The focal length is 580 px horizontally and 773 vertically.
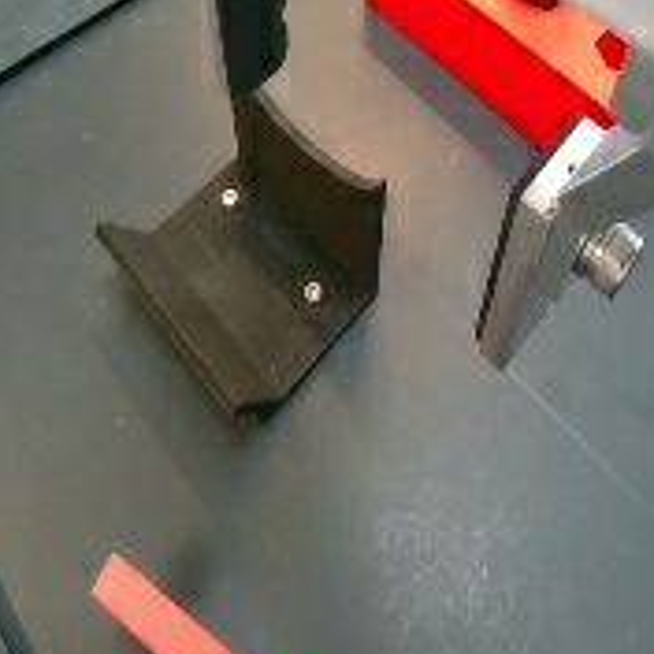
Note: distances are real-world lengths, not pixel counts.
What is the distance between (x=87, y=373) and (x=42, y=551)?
0.242 feet

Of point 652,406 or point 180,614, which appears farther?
point 652,406

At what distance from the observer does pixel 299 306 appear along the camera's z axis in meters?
0.333

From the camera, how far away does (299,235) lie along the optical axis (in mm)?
353

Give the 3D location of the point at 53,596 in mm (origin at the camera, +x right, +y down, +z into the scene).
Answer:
(-128, 95, 278)

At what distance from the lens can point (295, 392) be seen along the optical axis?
319 mm

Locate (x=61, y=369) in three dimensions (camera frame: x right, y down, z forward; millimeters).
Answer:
(-148, 18, 327)

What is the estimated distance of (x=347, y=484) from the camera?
0.298 m

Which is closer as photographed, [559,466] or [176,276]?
[559,466]

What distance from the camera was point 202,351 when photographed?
29.3cm

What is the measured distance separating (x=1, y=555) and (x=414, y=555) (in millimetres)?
200

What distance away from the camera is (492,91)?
39.9 centimetres

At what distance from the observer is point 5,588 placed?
11.01 inches

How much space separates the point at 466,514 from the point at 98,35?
37.6 centimetres

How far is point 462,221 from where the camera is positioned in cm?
36.7

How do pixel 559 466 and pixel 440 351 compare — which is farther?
pixel 440 351

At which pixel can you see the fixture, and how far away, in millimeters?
(250, 280), 341 millimeters

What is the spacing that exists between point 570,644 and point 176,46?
0.392 m
